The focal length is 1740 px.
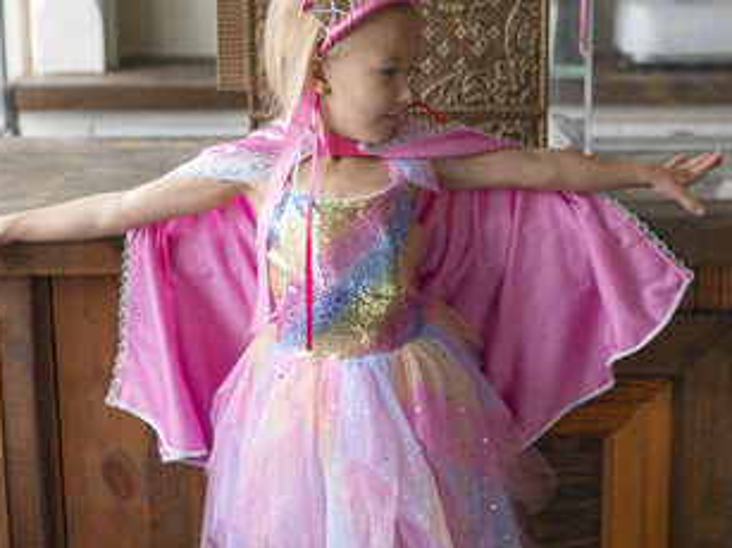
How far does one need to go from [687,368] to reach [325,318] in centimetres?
50

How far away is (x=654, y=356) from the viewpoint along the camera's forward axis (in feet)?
6.83

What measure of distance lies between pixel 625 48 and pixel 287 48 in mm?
799

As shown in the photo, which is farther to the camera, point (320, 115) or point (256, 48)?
point (256, 48)

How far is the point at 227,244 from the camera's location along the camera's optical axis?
6.57 feet

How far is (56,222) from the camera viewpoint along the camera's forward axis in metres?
1.94

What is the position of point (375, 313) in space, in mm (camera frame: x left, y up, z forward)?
(-11, -42, 1870)

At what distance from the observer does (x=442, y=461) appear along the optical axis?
1855 mm

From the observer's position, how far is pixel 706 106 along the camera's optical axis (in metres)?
2.55

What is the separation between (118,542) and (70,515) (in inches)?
2.6

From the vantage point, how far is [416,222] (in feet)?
6.33

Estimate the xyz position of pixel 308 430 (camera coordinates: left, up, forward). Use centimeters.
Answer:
(6, -17, 185)

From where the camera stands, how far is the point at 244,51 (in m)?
2.24

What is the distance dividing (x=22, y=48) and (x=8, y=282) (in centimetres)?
235

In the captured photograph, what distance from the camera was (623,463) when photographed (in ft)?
7.03

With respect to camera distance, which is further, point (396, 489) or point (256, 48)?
point (256, 48)

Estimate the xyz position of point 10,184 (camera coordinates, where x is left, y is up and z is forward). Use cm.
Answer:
(46, 12, 227)

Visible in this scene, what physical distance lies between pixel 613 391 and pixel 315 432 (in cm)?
44

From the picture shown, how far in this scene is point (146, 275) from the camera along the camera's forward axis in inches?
78.2

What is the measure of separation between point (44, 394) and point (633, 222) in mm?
734
